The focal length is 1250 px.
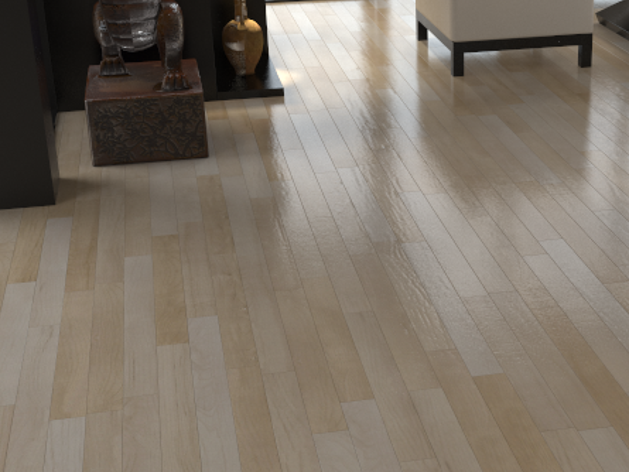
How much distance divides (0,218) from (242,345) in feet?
5.32

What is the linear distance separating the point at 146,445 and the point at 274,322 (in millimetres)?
797

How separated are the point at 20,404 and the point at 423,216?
187 cm

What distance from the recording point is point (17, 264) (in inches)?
183

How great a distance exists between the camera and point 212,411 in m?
3.54

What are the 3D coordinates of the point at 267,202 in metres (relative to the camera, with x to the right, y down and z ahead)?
(-0.19, -0.13, 5.14)

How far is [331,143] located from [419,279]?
1.66m

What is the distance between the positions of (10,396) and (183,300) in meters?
0.76

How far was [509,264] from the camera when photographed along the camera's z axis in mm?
4409

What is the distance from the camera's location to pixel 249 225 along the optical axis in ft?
16.1

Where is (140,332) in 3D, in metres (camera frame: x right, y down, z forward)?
(-0.55, 0.31, 4.05)

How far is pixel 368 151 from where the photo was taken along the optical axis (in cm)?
571

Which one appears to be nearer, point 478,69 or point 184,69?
point 184,69

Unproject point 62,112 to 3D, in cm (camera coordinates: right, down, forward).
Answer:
(-128, -63, 655)

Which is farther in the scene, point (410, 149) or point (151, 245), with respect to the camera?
point (410, 149)

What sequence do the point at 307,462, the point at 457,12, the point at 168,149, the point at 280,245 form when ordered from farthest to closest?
1. the point at 457,12
2. the point at 168,149
3. the point at 280,245
4. the point at 307,462

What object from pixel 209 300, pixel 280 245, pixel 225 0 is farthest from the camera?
pixel 225 0

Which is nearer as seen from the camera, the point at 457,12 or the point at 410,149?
the point at 410,149

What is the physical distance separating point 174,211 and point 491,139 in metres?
1.60

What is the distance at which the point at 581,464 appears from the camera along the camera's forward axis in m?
3.16

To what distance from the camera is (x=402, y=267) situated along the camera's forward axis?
14.5 ft

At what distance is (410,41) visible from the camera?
25.5 feet

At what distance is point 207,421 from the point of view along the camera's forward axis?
349 cm
